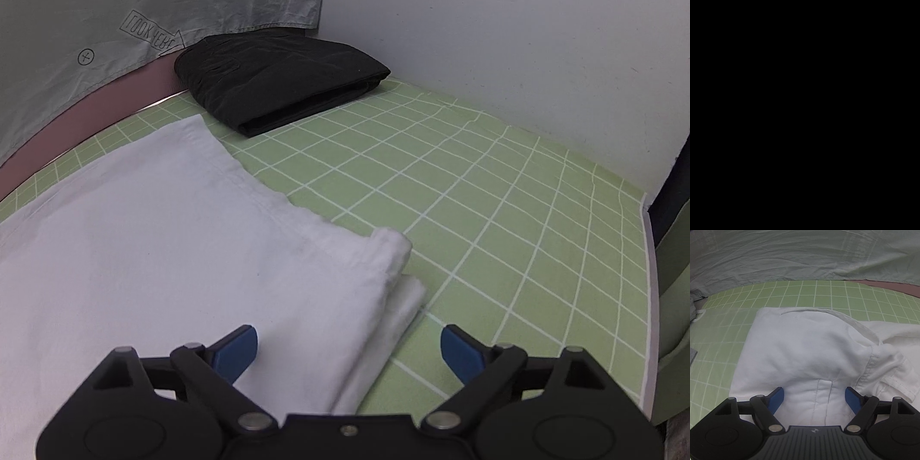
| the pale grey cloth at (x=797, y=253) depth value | 30 cm |
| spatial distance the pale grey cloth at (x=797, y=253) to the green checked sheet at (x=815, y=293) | 14 cm |
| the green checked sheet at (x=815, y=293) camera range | 29 cm |
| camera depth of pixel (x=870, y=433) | 5 cm |
